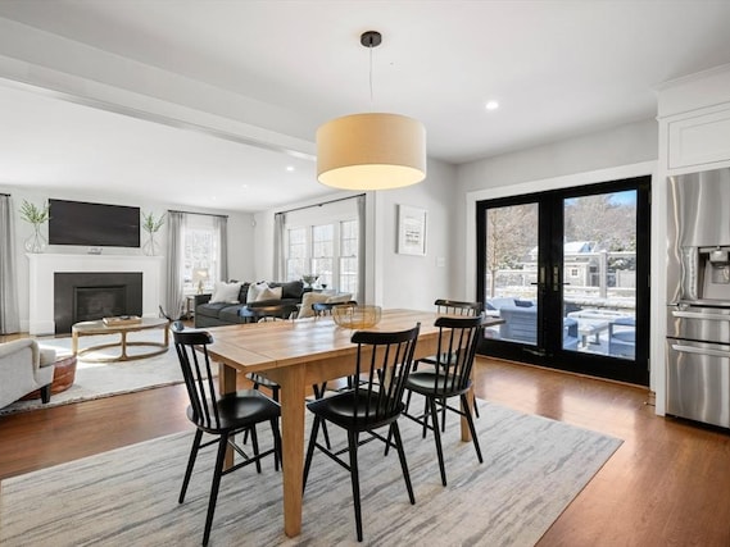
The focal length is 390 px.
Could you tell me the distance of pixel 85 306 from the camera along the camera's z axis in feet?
23.0

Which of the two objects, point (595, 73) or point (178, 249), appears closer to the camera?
point (595, 73)

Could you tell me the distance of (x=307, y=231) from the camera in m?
8.06

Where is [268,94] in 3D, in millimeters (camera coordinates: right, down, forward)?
(-810, -1506, 3222)

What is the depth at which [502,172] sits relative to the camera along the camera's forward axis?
4960 mm

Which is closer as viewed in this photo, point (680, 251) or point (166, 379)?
point (680, 251)

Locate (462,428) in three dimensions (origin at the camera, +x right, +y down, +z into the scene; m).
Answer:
(0.65, 1.04, 2.64)

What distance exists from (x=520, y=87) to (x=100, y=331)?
5039 mm

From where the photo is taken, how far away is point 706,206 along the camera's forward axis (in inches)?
118

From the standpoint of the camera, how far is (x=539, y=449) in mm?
2564

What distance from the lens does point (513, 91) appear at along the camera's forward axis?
323cm

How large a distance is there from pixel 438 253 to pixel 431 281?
0.40 m

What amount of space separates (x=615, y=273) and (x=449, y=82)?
2.68m

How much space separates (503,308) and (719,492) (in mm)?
2995

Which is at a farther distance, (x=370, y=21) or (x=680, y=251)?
(x=680, y=251)

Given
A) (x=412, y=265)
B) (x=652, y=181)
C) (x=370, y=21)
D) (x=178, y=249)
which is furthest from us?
(x=178, y=249)

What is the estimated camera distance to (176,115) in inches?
112

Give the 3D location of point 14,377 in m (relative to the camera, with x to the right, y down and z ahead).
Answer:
(-2.60, 0.77, 2.77)

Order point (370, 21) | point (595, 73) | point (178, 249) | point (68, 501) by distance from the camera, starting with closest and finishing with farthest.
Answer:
point (68, 501) < point (370, 21) < point (595, 73) < point (178, 249)

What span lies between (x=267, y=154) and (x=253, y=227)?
15.9 feet

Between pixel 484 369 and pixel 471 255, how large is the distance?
1.52 m

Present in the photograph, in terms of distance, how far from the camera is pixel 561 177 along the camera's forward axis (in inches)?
174

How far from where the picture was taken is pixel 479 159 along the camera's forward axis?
5.16 m
